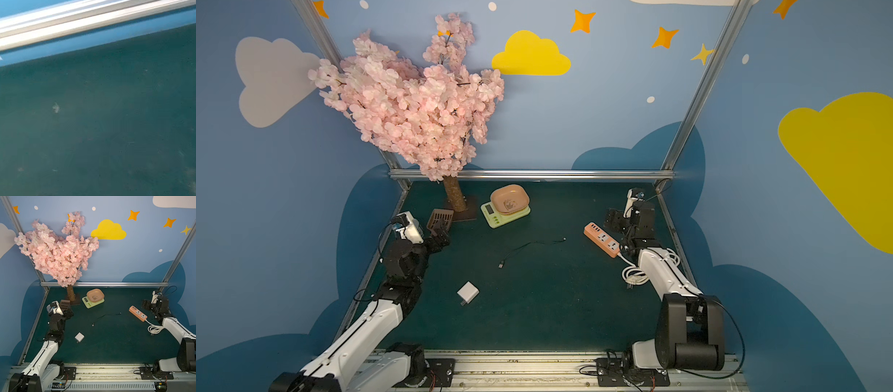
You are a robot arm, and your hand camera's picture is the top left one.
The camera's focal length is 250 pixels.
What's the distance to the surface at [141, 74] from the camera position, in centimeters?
39.1 centimeters
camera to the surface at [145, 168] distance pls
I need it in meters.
0.296 meters
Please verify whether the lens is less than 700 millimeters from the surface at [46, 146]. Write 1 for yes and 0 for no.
1
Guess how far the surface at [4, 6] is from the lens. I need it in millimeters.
365 millimeters
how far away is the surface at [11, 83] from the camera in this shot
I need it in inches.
16.2 inches
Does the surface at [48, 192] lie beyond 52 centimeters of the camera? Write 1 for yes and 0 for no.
0
